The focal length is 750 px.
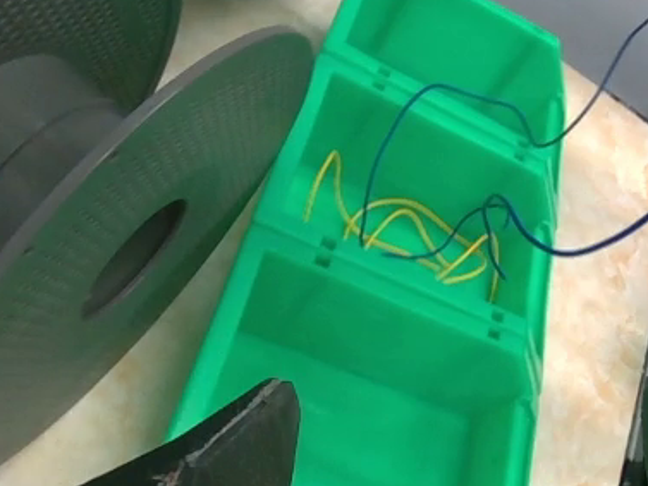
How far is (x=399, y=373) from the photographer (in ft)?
1.27

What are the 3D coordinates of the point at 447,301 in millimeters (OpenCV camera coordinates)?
(59, 28, 348)

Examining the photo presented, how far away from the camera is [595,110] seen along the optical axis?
0.61m

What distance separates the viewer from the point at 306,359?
1.295 ft

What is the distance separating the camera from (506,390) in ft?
1.23

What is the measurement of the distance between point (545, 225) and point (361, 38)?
18.9 centimetres

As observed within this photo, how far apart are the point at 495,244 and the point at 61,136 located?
0.28m

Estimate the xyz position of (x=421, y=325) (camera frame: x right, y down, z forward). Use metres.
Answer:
(0.047, 0.039, 0.348)

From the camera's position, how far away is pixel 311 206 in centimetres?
44.5

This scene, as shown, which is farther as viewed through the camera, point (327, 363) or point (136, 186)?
point (327, 363)

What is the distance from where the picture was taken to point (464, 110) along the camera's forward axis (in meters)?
0.42

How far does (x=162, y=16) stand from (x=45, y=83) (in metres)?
0.08

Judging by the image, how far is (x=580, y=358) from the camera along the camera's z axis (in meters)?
0.46

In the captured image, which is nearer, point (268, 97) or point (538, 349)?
point (268, 97)

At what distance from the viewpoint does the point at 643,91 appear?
68.6 centimetres

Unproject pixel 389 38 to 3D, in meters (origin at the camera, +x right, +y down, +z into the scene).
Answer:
(0.047, -0.140, 0.524)

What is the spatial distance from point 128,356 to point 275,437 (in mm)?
251

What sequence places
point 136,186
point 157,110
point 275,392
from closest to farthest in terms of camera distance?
point 275,392 → point 157,110 → point 136,186

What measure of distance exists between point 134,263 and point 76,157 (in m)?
0.06

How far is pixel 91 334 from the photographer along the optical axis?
29.5 cm

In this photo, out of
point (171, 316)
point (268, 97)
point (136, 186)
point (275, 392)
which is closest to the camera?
point (275, 392)

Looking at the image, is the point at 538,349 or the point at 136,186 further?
the point at 538,349

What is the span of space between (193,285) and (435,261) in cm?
14.6
